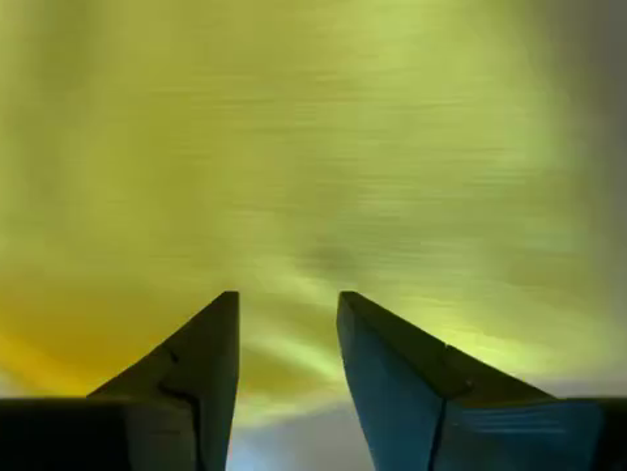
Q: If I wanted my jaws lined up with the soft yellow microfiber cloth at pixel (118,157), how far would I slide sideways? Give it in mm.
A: left: 47 millimetres
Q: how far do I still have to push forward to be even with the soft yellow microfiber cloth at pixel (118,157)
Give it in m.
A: 0.016 metres
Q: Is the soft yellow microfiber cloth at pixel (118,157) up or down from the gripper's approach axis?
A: up
